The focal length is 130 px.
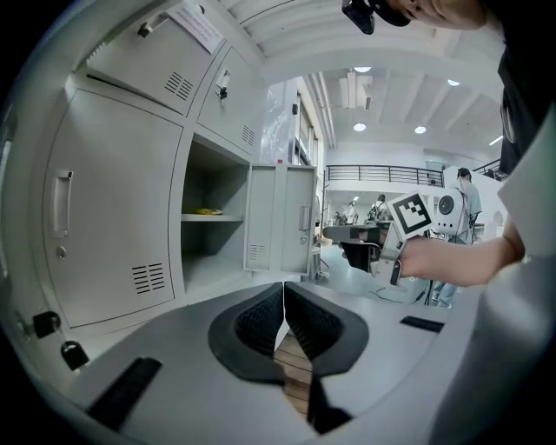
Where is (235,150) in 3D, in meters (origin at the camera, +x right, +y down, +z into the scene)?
(-0.149, -0.237, 0.405)

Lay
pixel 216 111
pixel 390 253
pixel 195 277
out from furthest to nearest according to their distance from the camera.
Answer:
pixel 195 277 → pixel 216 111 → pixel 390 253

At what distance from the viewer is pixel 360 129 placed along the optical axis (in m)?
4.503

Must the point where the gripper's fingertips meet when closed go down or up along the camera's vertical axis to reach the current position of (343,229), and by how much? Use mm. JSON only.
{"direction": "up", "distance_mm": 38}

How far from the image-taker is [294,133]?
81.04 inches

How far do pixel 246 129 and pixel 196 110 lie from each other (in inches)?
8.35

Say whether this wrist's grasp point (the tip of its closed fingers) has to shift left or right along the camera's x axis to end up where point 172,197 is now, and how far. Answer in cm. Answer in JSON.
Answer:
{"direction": "left", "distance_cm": 25.0}

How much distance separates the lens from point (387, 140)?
176.94 inches

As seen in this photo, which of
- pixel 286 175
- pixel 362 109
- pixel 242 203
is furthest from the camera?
pixel 362 109

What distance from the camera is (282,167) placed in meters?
0.482

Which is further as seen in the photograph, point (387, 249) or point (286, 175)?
point (286, 175)

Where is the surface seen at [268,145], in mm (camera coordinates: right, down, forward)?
(-67, -432, 697)

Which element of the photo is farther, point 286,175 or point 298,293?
point 286,175

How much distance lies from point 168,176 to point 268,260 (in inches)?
16.87

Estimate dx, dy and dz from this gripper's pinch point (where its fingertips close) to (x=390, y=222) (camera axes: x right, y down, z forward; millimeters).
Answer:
(163, -50, 57)

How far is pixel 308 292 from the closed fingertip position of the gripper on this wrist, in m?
0.027

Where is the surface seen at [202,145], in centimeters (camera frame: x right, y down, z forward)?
(-22.8, -22.2, 32.6)

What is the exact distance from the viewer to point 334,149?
585.9cm

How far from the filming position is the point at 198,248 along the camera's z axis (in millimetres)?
691

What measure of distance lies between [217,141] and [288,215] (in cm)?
34.8

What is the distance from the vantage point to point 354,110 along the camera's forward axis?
3.681 meters

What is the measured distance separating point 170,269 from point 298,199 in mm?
455

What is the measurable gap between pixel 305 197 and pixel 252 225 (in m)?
0.233

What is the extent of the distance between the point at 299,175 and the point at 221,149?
0.957ft

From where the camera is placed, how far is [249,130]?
17.73 inches

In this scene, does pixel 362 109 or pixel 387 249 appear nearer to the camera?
pixel 387 249

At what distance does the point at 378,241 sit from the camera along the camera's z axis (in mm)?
185
